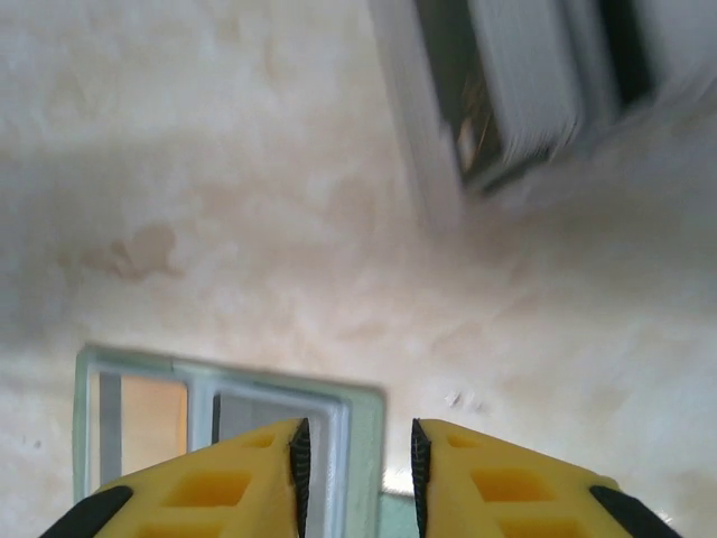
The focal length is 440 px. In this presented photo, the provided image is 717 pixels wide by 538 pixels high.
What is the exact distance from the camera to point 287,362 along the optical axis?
19.2 centimetres

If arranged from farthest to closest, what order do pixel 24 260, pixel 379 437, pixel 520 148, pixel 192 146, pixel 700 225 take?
1. pixel 24 260
2. pixel 192 146
3. pixel 379 437
4. pixel 700 225
5. pixel 520 148

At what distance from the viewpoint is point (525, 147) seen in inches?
4.18

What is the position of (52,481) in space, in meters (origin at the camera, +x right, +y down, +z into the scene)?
(-0.166, 0.112, 0.236)

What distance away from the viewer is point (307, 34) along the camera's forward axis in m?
0.183

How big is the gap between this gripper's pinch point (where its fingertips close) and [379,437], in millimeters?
92

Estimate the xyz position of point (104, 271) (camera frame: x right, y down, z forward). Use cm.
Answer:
(-12.8, -0.1, 22.0)

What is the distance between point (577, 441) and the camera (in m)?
0.158

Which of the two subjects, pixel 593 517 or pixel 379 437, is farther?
pixel 379 437

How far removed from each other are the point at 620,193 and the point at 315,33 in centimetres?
13.4

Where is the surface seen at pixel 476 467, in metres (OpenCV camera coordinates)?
(0.019, 0.031, 0.069)

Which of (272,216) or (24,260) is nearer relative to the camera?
(272,216)

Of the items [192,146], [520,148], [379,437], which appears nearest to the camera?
[520,148]

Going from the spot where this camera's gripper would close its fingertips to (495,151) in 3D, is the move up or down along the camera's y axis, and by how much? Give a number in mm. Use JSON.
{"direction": "up", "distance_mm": 67}

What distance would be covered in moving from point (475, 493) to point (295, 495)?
0.039 metres

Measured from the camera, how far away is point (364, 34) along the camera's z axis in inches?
6.93

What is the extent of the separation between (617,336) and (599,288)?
0.018 metres

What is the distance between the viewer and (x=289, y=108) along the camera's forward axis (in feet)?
0.613

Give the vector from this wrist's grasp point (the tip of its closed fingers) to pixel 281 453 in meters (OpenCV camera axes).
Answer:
(-0.014, -0.005, -0.019)

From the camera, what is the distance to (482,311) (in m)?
0.166

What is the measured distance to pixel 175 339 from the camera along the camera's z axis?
0.209 m

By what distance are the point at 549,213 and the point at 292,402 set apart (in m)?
0.125

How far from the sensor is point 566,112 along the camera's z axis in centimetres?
10.1

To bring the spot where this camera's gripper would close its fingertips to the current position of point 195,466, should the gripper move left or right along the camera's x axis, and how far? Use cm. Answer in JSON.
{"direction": "left", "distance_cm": 2.7}

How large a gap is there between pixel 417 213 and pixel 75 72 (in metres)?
0.190
